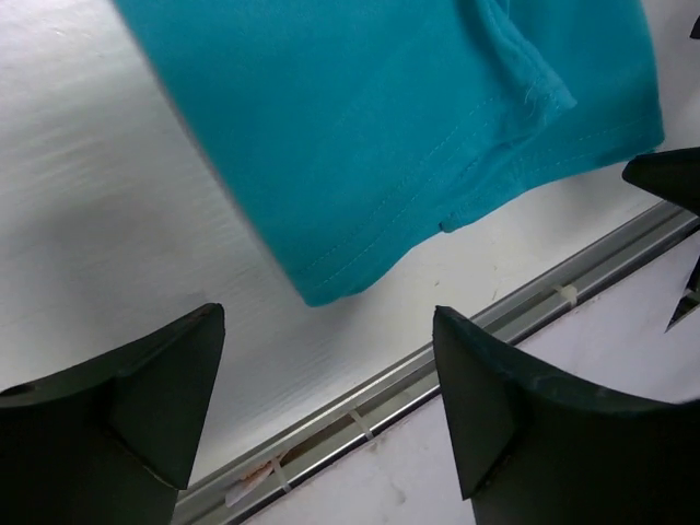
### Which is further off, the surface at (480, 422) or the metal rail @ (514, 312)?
The metal rail @ (514, 312).

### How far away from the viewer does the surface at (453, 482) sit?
~0.316 metres.

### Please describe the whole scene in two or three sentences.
A teal piece of cloth with stitched hems lies on a smooth, pale grey surface, partly folded on the right. A metal channel runs diagonally along the edge of the surface, with a few small bits of debris in it. Black gripper parts reach in from the bottom corners, and more dark parts show at the right edge.

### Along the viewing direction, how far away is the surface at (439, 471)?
~0.296 metres.

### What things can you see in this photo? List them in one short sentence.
A teal piece of fabric, a pale grey surface, a metal rail or channel, and black gripper parts.

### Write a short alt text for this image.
Stitched teal cloth lying on a light grey surface, with dark gripper fingers in the foreground.

